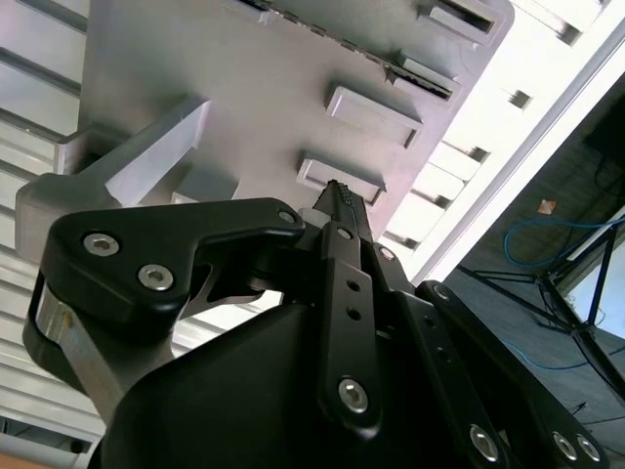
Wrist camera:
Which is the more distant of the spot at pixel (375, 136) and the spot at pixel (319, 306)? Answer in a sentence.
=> Seen from the camera, of the spot at pixel (375, 136) and the spot at pixel (319, 306) the further one is the spot at pixel (375, 136).
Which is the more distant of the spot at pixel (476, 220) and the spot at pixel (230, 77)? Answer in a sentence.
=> Seen from the camera, of the spot at pixel (476, 220) and the spot at pixel (230, 77) the further one is the spot at pixel (476, 220).
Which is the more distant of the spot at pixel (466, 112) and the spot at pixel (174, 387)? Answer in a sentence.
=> Seen from the camera, of the spot at pixel (466, 112) and the spot at pixel (174, 387) the further one is the spot at pixel (466, 112).
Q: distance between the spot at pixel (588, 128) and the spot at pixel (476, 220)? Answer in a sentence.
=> Between the spot at pixel (588, 128) and the spot at pixel (476, 220), the distance is 103.1 cm.
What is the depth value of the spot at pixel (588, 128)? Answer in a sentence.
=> The spot at pixel (588, 128) is at a depth of 104.2 cm.
